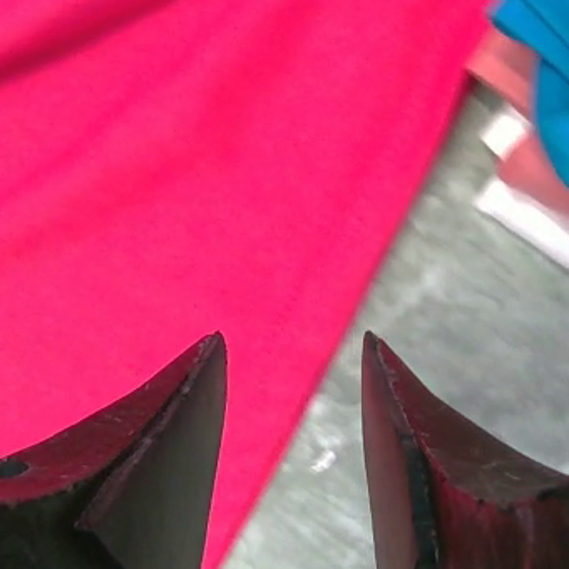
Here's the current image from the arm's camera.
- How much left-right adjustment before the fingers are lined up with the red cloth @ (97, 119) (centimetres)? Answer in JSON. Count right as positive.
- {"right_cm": -5.9}
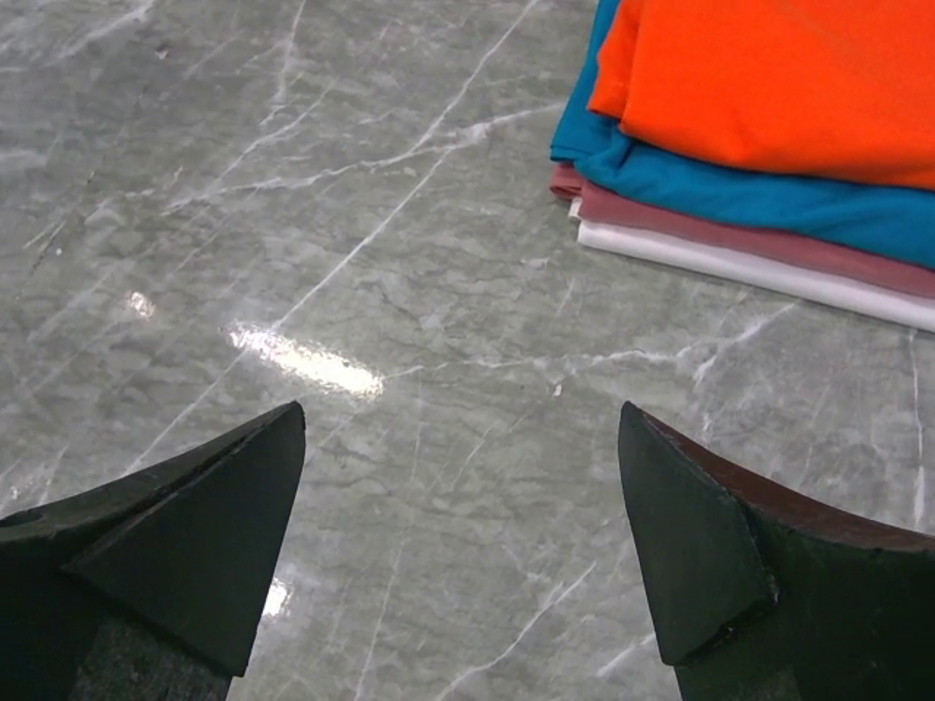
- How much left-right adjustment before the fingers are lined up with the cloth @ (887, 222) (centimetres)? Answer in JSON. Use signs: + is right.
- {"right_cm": 22.1}
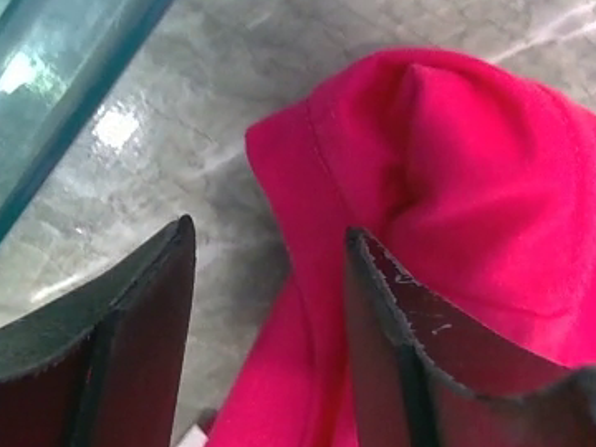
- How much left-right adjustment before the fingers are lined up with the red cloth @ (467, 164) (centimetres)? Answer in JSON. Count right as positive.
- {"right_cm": 4.1}
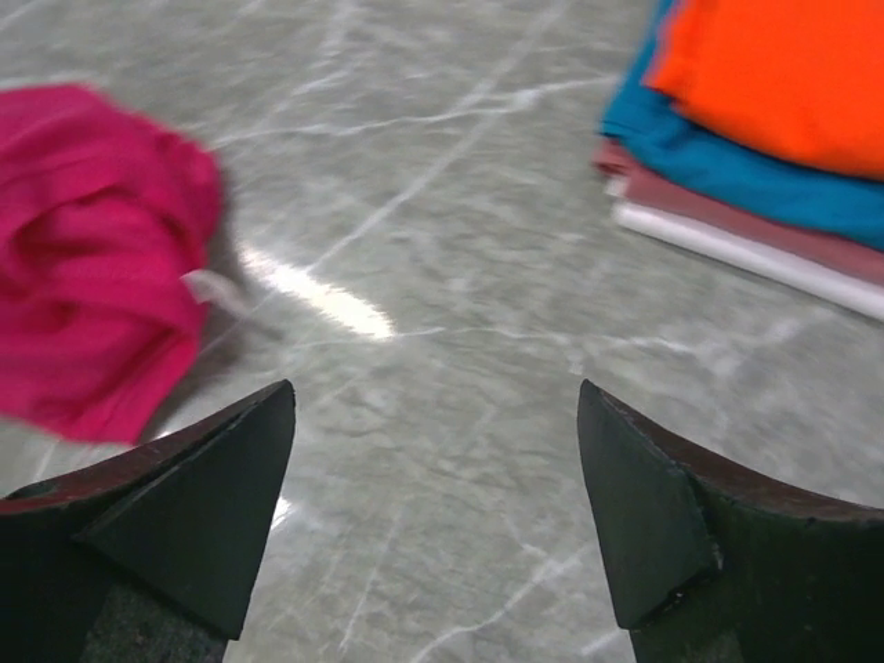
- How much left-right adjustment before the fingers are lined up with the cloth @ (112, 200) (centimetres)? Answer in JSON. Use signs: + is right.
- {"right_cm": -17.9}
